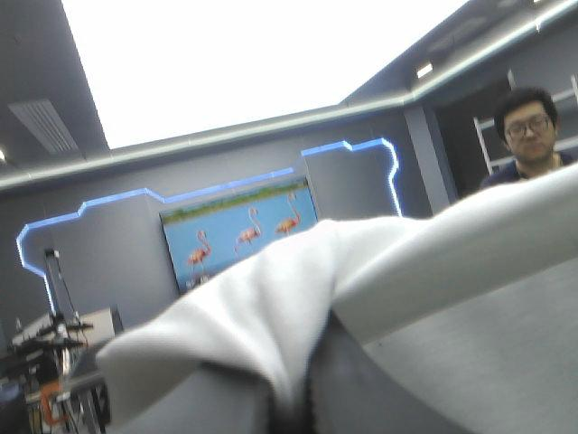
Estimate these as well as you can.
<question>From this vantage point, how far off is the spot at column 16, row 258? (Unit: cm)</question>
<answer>509 cm.</answer>
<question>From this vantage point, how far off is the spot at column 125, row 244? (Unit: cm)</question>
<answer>536 cm.</answer>
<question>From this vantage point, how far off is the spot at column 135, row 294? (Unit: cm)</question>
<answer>528 cm.</answer>
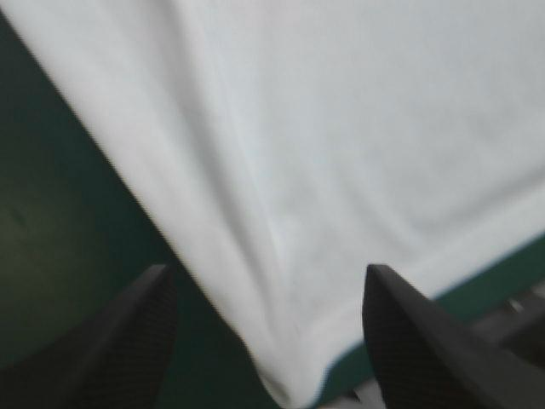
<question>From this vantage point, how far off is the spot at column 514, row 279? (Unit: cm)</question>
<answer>26 cm.</answer>
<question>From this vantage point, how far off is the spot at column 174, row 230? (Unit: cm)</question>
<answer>21 cm.</answer>
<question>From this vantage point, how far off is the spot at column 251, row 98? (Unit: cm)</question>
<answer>21 cm.</answer>
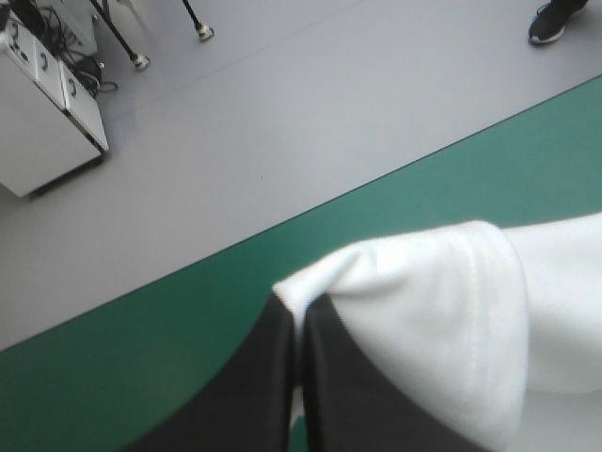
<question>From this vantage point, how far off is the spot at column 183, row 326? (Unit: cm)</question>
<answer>44 cm.</answer>
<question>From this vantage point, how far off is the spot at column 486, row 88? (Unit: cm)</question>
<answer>165 cm.</answer>
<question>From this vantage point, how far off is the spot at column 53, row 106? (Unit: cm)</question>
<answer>180 cm.</answer>
